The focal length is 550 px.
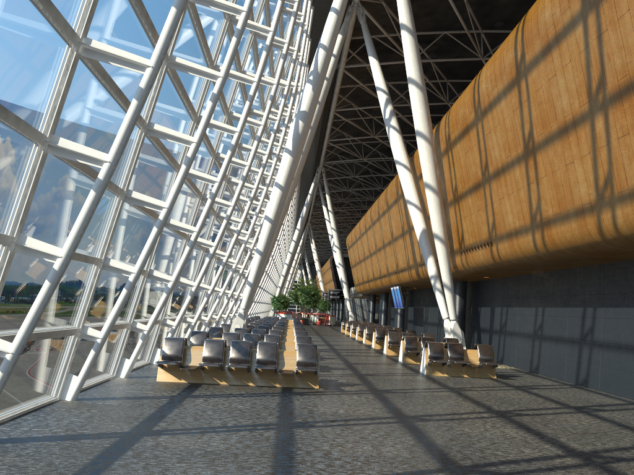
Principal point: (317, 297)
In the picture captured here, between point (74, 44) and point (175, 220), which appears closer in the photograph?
point (74, 44)

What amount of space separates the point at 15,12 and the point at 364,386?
9005mm

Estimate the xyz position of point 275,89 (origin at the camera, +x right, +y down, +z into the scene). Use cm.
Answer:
(-108, -534, 1404)

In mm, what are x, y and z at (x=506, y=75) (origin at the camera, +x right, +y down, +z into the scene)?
(4322, -5068, 12474)

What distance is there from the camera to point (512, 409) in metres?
9.67

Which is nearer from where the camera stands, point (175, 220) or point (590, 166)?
point (590, 166)

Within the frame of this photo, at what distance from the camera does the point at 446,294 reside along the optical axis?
18.9 metres

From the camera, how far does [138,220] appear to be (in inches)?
387

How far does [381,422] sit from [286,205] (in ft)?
45.4

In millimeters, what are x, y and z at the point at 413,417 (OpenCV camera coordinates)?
(1509, 1878, 8501)

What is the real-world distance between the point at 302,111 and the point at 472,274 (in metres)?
7.90

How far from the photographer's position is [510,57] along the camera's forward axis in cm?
1214

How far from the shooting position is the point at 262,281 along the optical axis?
35.5 meters

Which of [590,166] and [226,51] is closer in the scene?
[590,166]

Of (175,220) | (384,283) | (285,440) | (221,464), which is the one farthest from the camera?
(384,283)

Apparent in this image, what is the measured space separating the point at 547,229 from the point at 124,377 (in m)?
9.53

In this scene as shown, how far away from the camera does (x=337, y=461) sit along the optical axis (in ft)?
19.0

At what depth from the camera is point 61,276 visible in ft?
19.0

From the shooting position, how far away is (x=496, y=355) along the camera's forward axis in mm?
19539

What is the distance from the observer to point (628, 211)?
9135 mm

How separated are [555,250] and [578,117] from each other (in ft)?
10.2

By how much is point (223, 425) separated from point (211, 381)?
12.6ft

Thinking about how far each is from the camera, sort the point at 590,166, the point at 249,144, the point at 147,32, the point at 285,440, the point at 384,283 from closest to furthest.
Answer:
the point at 285,440 → the point at 147,32 → the point at 590,166 → the point at 249,144 → the point at 384,283
